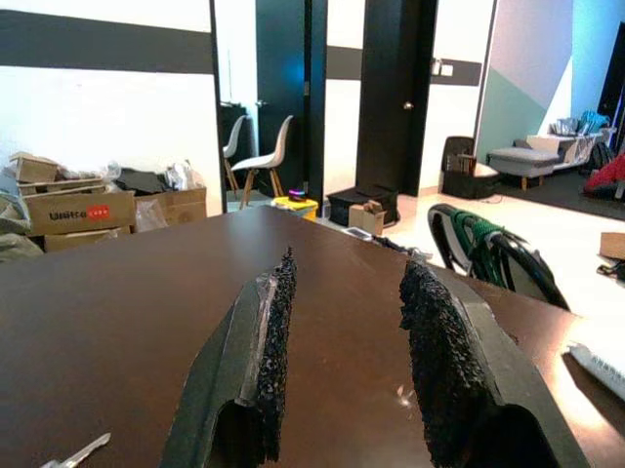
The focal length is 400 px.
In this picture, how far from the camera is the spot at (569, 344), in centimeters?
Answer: 45.0
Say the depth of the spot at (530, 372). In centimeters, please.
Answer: 7.2
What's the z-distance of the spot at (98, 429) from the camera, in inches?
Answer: 13.1
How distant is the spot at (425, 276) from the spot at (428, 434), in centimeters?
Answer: 3.6
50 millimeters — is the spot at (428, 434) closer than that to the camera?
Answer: no
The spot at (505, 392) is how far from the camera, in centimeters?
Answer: 6.8
